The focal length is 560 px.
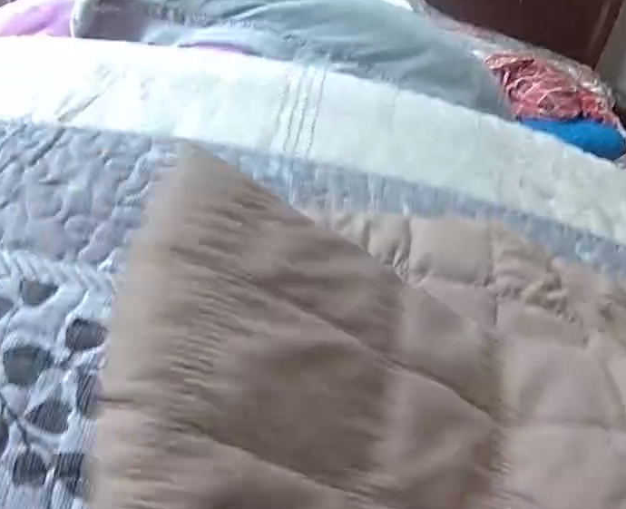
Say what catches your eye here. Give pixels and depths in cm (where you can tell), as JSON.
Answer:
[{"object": "large beige-pink quilted jacket", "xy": [463, 420]}, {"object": "grey pillow", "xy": [283, 12], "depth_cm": 79.1}]

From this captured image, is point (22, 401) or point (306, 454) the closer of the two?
point (306, 454)

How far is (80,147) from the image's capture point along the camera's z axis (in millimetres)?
358

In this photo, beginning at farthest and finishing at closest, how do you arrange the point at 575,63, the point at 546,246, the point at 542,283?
the point at 575,63, the point at 546,246, the point at 542,283

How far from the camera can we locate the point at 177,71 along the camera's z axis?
1.637ft

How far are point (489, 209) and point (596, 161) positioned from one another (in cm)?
25.5

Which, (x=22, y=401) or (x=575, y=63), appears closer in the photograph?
(x=22, y=401)

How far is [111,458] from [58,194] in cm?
22.9

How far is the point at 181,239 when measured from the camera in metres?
0.179

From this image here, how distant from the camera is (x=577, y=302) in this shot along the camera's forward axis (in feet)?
0.982

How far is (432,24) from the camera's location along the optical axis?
88.8 cm

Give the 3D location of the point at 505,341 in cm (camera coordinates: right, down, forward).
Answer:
(8.8, 3.8, 24.2)

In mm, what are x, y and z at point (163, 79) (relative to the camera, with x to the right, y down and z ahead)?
(-135, -163, 478)

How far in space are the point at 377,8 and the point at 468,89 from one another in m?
0.199

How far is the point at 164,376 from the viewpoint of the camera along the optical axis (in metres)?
0.145

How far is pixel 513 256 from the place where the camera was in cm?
30.7

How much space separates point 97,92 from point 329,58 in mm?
411

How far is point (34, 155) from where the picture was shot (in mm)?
343
